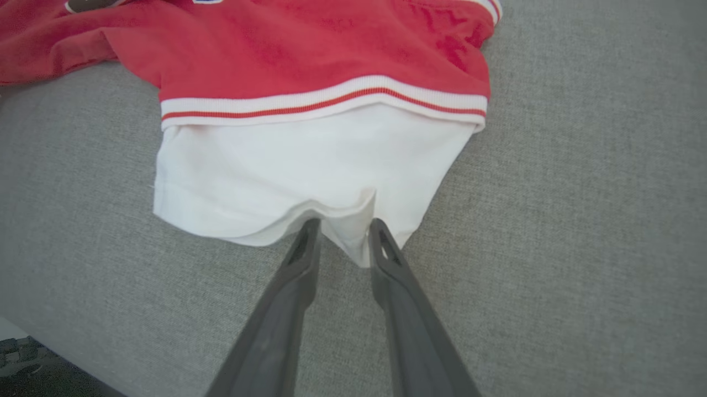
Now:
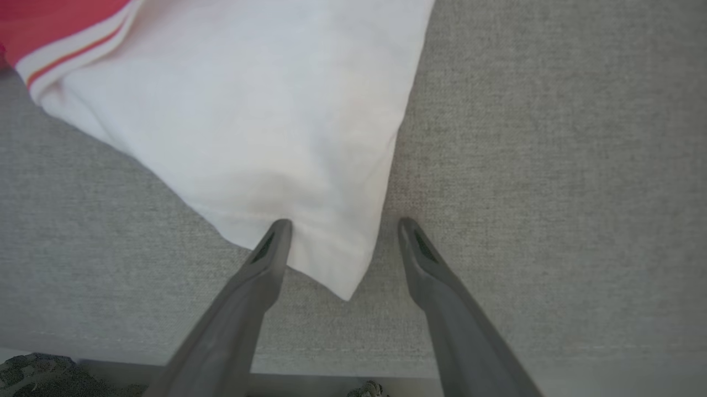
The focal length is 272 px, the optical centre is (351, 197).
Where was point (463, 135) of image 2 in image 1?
[521, 344]
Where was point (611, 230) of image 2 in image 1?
out of view
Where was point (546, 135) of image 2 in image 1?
[594, 367]
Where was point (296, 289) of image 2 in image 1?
out of view
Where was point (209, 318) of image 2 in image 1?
on the gripper
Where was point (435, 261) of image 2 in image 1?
on the gripper
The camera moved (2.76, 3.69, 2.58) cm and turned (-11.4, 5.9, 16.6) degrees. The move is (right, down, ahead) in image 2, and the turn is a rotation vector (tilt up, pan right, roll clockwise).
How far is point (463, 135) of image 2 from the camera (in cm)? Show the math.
Same point in image 1: (521, 344)
Lens distortion: small
Corrected for the turn = (521, 344) rotated by (11.4, -5.9, -16.6) degrees = (498, 232)
Parallax in y = 232 - 135 = 97 px
Pixels from centre = 232 - 197 = 35 px
Depth = (focal length × move down - pixels from centre × move ahead) / parallax = (272 × 3.69 - 35 × 2.58) / 97 = (1003.68 - 90.3) / 97 = 913.38 / 97 = 9.4 cm
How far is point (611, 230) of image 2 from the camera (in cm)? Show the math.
Same point in image 1: out of view, so can't triangulate
Depth by eye ≈ 9.0 cm
